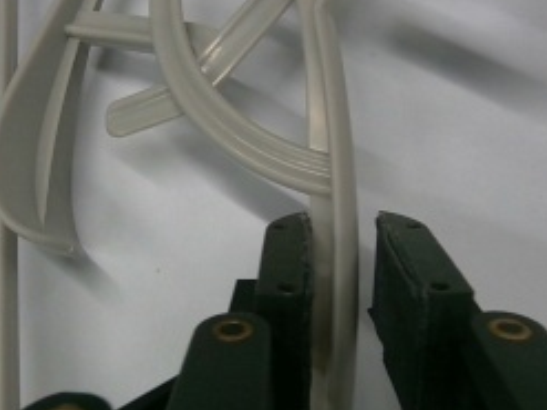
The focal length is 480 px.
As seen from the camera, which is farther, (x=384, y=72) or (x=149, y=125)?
(x=384, y=72)

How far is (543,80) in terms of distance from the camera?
12.3cm

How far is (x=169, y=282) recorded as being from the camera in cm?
12.8

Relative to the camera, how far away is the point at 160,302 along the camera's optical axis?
127 millimetres

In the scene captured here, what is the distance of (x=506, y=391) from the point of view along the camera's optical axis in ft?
0.18

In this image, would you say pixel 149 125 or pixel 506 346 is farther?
pixel 149 125

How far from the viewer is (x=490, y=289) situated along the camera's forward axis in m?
0.11

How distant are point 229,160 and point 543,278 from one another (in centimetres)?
8.6

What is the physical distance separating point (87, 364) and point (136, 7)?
112 millimetres

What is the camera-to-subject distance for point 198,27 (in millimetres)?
115

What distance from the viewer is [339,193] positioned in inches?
3.49

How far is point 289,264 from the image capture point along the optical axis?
0.08m

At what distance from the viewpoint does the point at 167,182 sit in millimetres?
139

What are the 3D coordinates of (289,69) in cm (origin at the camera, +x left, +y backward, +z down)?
(-0.5, -14.2, -3.9)

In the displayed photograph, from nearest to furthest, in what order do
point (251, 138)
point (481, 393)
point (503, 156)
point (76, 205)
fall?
point (481, 393) < point (251, 138) < point (503, 156) < point (76, 205)

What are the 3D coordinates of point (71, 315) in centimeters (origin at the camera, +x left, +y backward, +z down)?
(5.4, -13.2, 3.0)

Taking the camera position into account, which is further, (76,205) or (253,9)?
(76,205)

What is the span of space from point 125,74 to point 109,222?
0.05 m

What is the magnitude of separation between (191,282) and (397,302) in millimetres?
66

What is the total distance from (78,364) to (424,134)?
109mm

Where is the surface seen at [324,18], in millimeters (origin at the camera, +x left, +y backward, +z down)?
(-11, -103, -39)

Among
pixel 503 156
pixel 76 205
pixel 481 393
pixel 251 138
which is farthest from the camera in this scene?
pixel 76 205

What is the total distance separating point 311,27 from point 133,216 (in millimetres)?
71
